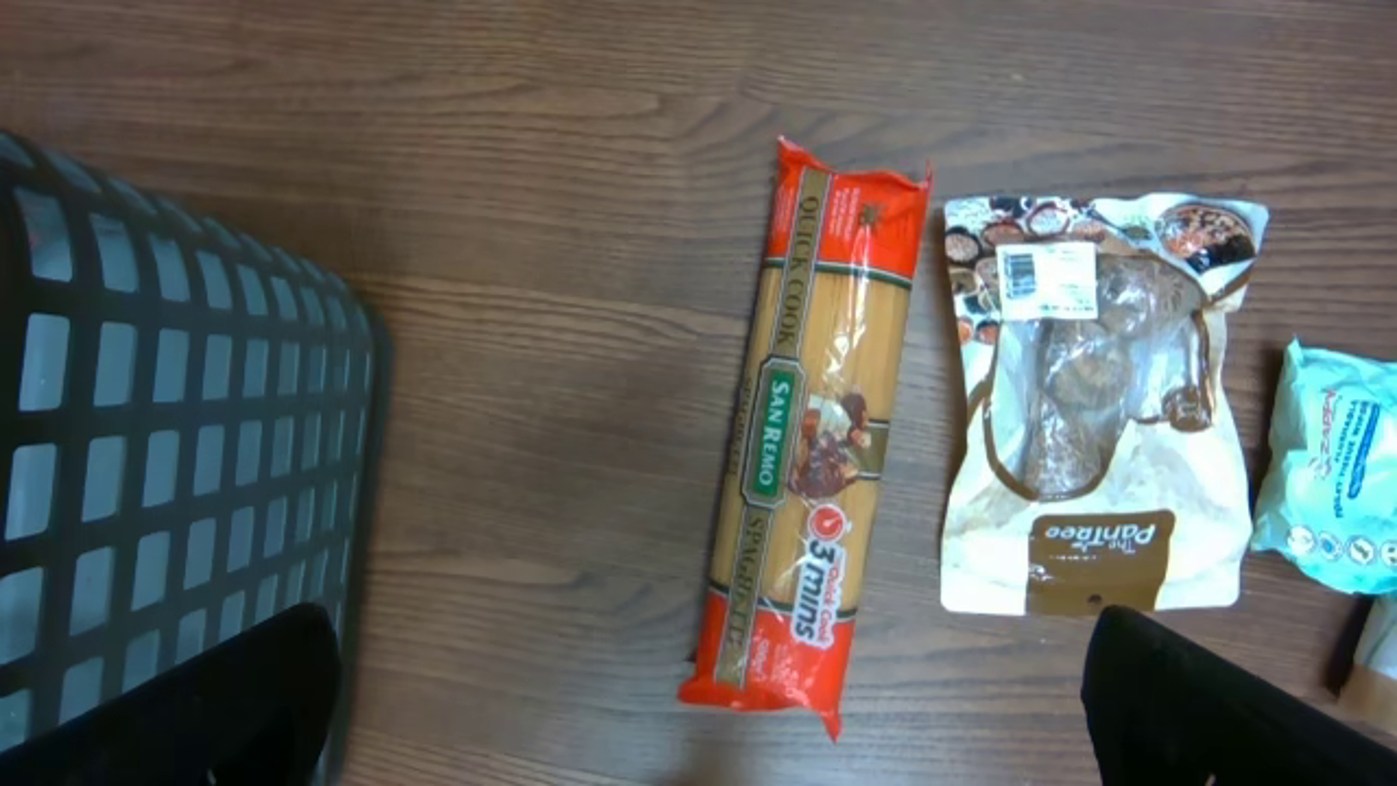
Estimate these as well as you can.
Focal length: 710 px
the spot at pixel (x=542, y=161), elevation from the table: 0mm.
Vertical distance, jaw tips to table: 318mm.
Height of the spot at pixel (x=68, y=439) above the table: 228mm.
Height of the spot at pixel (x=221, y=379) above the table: 167mm.
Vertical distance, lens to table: 412mm.
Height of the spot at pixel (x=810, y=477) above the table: 39mm.
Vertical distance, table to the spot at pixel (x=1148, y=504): 26mm.
